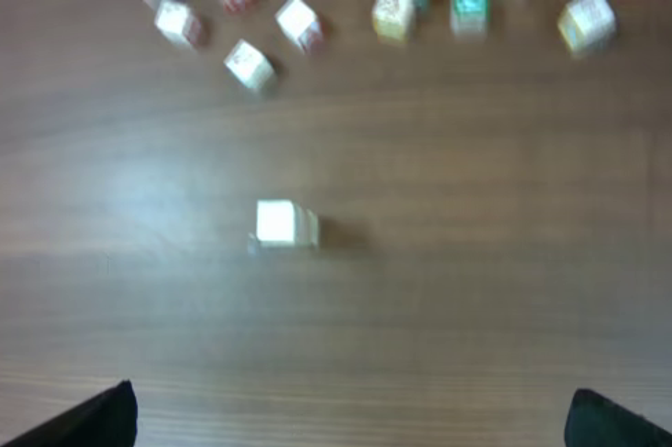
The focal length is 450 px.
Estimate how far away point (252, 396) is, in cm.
44.6
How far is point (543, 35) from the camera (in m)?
0.428
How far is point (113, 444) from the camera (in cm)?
8.6
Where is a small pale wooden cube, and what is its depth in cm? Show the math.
Pixel: (247, 62)
Opposite edges: (238, 78), (262, 55)
Span in the image = √((262 - 238)² + (78 - 55)²) = 33 px
Real span ≈ 3.3 cm
Distance from the camera = focal length × real span / span in the image = 450 × 3.3 / 33 = 45.0 cm
